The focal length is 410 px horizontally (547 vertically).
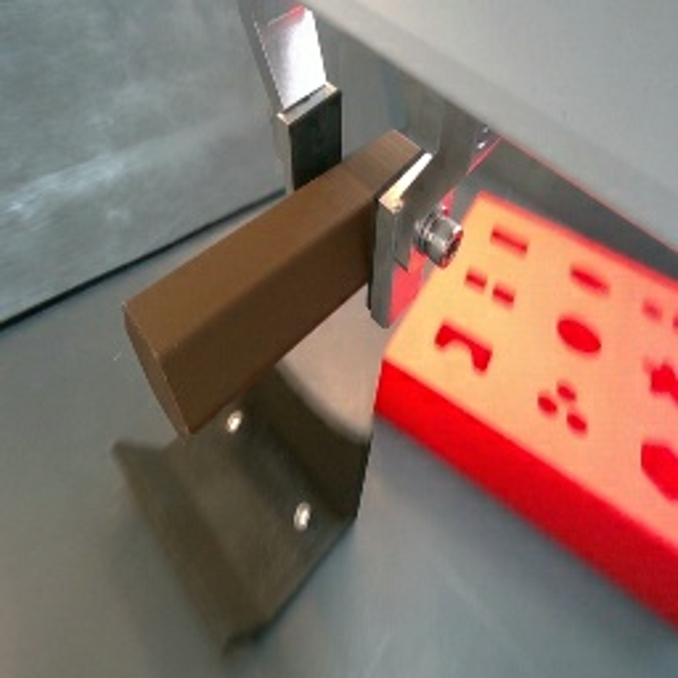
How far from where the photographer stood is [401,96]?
634mm

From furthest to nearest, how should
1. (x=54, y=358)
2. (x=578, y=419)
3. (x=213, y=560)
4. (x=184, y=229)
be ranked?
(x=184, y=229)
(x=54, y=358)
(x=578, y=419)
(x=213, y=560)

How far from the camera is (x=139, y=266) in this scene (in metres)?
0.408

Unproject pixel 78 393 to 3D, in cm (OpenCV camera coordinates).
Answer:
(-19.8, 3.2, 32.0)

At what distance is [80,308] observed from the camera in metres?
0.369

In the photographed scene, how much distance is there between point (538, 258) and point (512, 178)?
19.7cm

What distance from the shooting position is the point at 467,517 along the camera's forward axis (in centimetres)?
29.0

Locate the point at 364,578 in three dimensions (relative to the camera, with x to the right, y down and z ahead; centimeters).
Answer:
(2.1, 11.4, 26.1)

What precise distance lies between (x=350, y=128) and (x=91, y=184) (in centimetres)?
33.3

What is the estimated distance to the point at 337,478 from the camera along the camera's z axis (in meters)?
0.265

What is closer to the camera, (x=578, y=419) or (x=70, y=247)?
(x=578, y=419)

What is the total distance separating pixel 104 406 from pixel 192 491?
0.097 m

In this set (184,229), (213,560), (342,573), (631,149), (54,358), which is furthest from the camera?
(184,229)

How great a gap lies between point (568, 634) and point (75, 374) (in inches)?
14.88

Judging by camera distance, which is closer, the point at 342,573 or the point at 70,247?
the point at 342,573

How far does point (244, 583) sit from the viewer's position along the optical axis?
0.246 m

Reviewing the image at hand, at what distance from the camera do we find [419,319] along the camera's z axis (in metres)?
0.326

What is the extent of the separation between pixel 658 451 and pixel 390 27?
312mm

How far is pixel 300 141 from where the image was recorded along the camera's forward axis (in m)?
0.140

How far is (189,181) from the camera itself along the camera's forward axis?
0.439 meters

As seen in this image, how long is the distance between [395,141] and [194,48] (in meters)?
0.404

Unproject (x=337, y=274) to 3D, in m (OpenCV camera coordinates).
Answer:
(0.002, -0.016, 0.133)

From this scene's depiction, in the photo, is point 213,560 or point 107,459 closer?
point 213,560
